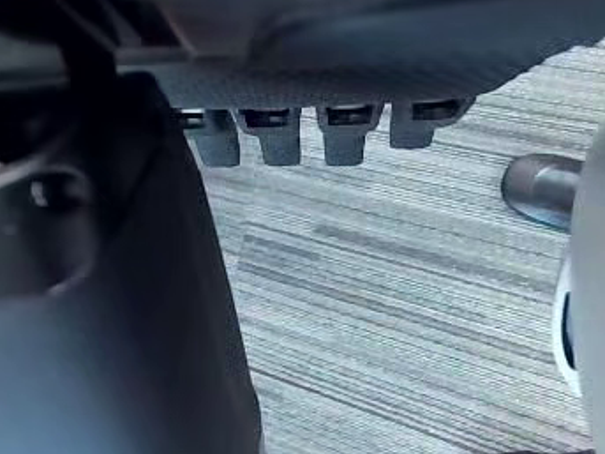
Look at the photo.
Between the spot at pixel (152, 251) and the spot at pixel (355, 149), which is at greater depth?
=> the spot at pixel (355, 149)
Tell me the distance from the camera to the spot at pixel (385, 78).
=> 7.2cm
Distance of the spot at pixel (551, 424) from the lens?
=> 55.1cm
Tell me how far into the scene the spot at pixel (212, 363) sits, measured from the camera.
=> 7.0cm
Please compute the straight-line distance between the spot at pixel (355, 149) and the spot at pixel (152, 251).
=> 7.8cm
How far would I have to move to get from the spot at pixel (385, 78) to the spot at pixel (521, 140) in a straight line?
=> 53.6cm
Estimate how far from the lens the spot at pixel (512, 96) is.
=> 56.0cm
